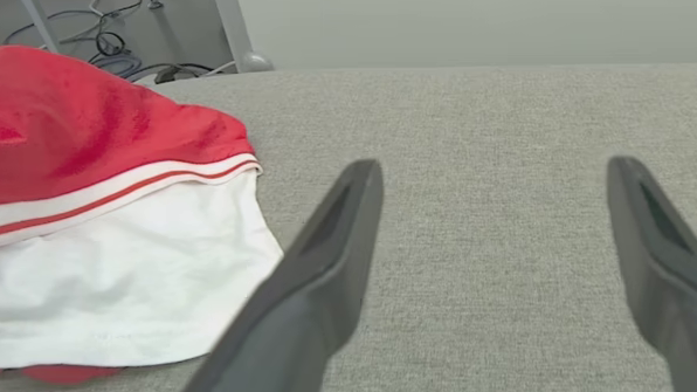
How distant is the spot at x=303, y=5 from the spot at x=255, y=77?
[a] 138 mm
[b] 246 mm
b

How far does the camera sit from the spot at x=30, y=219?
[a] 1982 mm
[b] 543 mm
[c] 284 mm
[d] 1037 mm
c

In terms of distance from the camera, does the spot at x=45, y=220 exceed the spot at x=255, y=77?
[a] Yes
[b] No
b

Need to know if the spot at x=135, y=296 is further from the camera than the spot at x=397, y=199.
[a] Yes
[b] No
b

